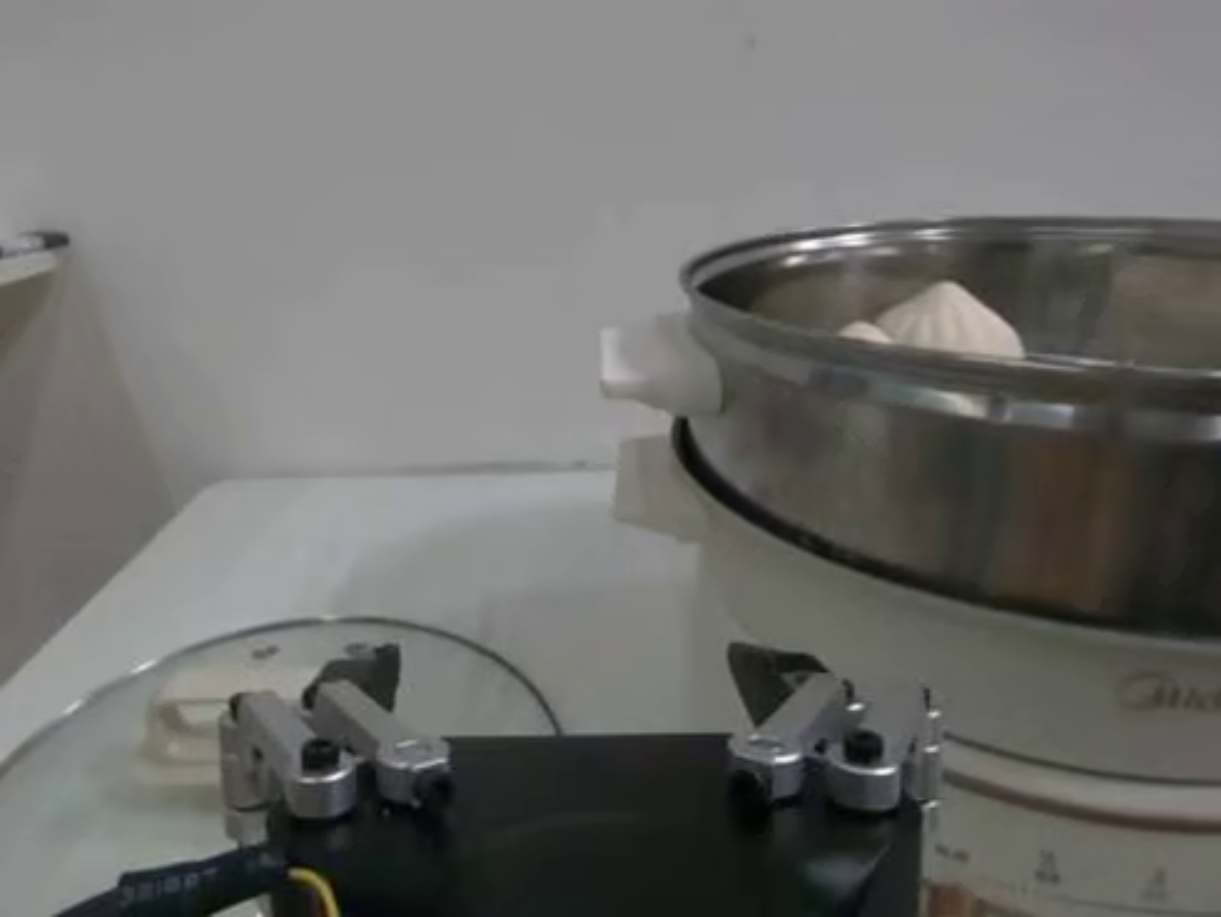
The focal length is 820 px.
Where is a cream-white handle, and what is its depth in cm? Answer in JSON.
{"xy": [656, 367], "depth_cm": 31.3}
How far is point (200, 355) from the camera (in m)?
0.703
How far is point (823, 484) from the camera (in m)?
0.266
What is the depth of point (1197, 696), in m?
0.229
